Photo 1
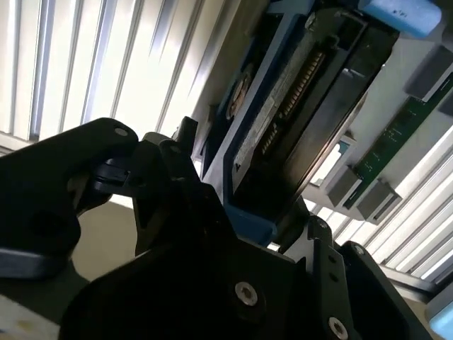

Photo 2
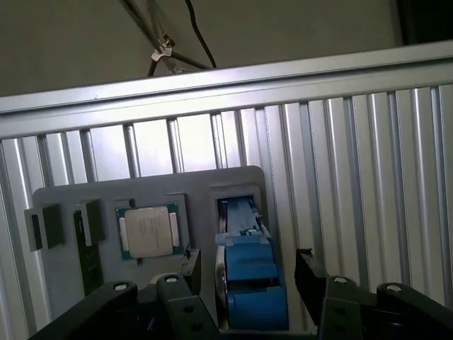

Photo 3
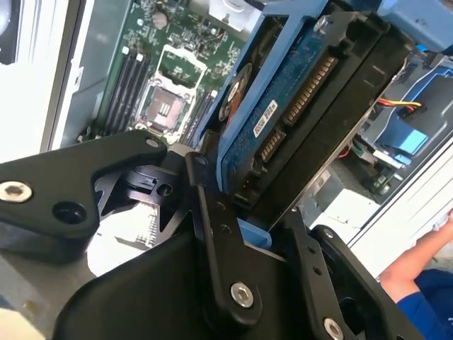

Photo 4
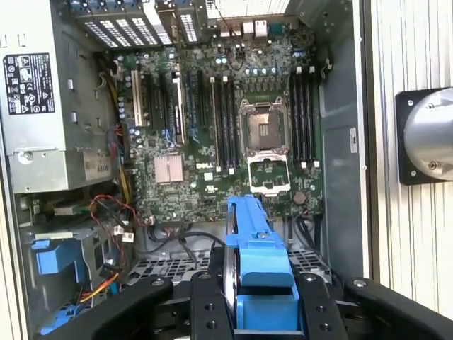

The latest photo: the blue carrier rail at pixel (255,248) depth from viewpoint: 11 cm.
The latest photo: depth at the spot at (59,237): 32 cm.
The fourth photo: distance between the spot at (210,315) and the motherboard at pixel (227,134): 38 cm.
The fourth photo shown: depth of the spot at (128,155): 45 cm.
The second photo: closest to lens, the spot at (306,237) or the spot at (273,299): The spot at (273,299).
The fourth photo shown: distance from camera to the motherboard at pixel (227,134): 45 cm.
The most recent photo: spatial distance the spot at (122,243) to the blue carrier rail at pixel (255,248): 36 cm.
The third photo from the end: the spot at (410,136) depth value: 25 cm.
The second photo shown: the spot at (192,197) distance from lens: 24 cm.
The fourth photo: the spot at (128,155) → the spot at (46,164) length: 15 cm.
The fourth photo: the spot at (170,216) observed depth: 46 cm.
